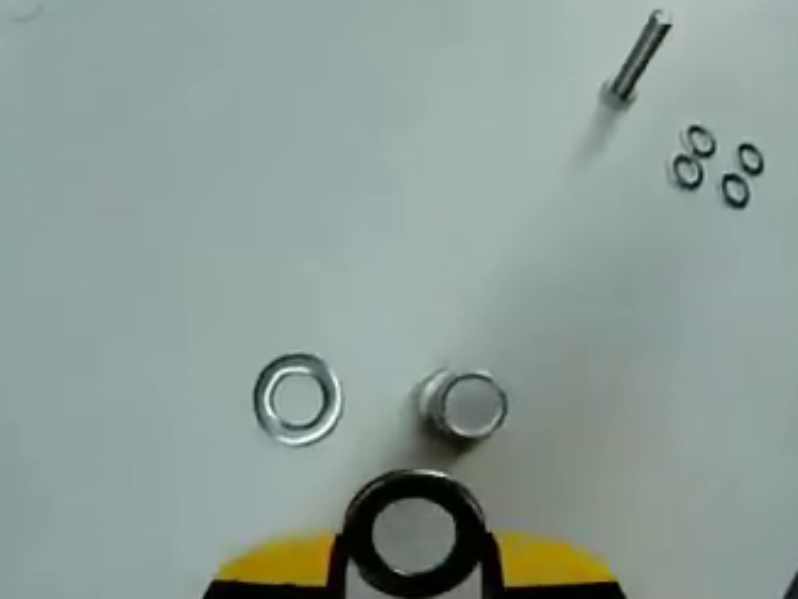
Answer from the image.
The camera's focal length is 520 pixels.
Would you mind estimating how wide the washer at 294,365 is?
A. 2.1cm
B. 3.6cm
B
